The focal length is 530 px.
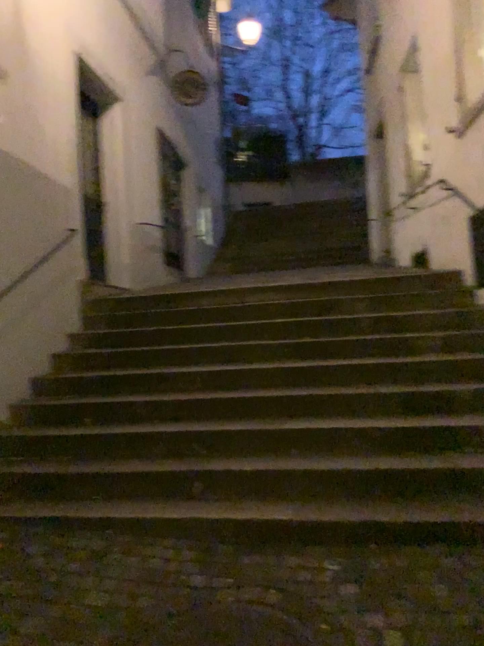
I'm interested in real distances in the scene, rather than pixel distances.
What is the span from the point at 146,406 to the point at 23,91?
2.66 metres

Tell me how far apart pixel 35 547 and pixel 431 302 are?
3.36m

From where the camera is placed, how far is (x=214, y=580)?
233 cm

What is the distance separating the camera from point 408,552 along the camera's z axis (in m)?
2.42

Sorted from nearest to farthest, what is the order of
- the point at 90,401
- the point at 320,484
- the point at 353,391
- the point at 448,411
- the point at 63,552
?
the point at 63,552
the point at 320,484
the point at 448,411
the point at 353,391
the point at 90,401

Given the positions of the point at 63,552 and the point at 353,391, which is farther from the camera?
the point at 353,391

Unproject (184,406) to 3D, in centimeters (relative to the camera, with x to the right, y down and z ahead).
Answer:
(-40, 63, 372)

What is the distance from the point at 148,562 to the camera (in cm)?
247

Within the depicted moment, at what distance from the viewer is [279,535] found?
2.65 meters

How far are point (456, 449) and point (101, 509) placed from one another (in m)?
2.01

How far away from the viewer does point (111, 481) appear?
3.21 m

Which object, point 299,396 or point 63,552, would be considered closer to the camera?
point 63,552

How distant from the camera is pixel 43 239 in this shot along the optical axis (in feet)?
14.4

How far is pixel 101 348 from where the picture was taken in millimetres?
4602

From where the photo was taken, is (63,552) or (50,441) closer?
(63,552)

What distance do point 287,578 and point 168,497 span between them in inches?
36.9

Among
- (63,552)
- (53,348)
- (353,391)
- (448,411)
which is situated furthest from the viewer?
(53,348)

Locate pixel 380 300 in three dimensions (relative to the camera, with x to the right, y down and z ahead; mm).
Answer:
(1226, -137, 4660)

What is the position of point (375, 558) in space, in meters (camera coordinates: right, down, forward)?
(0.61, 1.09, 2.41)

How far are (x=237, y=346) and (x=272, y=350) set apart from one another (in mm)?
321

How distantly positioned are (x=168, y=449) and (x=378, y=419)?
52.8 inches

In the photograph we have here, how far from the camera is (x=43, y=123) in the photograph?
4488 millimetres

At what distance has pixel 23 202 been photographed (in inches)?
164
